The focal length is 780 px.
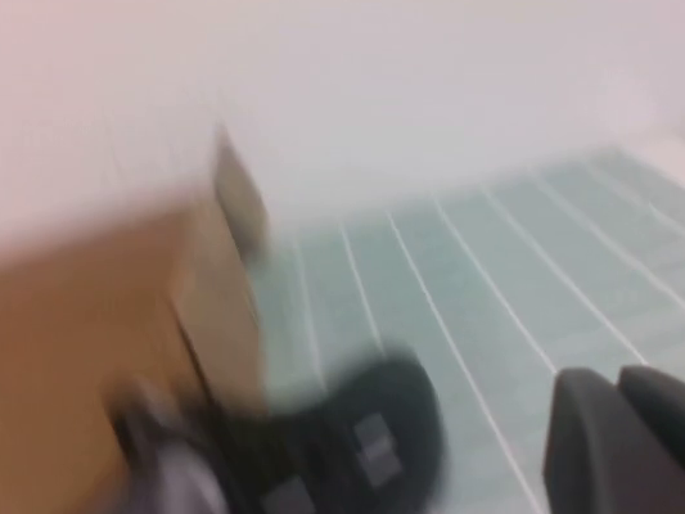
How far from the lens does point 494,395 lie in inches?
18.30

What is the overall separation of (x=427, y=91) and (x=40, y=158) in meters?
0.336

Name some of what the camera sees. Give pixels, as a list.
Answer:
- box [52,334]

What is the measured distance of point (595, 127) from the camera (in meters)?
0.738

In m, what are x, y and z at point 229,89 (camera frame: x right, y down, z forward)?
(-0.096, -0.142, 0.664)

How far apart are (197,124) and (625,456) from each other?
618 mm

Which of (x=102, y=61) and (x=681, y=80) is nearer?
(x=102, y=61)

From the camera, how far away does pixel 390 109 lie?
0.700 m

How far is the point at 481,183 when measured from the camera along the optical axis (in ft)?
2.464

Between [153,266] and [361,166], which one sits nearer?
[153,266]

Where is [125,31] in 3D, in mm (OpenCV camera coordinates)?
(-170, -176, 616)

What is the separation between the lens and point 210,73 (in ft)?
2.139

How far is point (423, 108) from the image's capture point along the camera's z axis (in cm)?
70.4

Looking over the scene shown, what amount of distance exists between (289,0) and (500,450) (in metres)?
0.400

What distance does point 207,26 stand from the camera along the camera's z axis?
2.072ft

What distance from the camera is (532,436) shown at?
42.4 cm

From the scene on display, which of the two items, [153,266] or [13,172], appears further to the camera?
[13,172]

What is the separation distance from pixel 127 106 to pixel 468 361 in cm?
35.3
